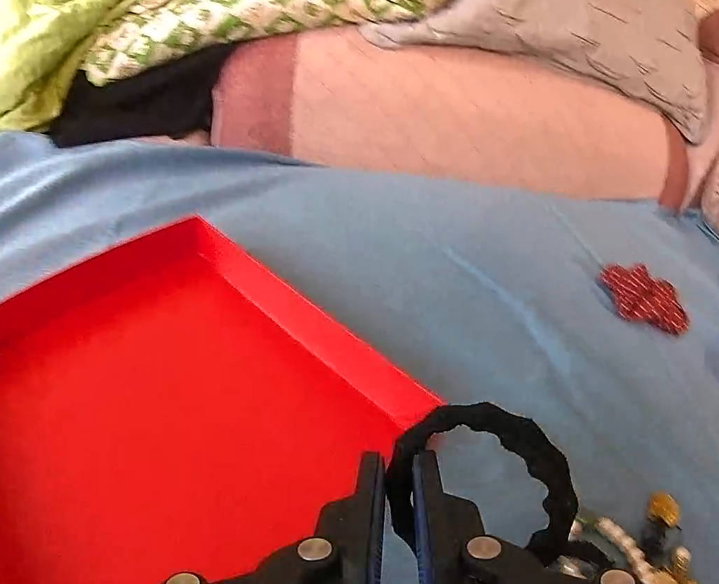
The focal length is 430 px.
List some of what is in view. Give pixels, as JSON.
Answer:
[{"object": "black scrunchie", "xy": [494, 439]}]

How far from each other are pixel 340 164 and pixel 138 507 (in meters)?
0.464

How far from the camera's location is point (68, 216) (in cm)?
34.1

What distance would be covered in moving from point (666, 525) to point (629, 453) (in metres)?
0.057

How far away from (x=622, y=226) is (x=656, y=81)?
12.07 inches

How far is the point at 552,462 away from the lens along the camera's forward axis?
0.113 metres

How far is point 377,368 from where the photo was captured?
223mm

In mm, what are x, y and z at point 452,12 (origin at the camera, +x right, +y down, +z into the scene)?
(110, -376, 473)

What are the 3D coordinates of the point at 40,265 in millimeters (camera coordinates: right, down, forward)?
(-264, -33, 283)

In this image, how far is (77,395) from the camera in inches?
8.01

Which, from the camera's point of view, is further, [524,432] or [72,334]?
[72,334]

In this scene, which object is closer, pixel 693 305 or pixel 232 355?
pixel 232 355

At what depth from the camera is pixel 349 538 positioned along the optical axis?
0.253ft

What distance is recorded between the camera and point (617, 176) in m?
0.600

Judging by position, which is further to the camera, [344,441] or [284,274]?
[284,274]

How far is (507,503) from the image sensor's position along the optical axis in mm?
194

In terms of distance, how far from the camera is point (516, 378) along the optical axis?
0.884 ft

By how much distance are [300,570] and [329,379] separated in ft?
0.587
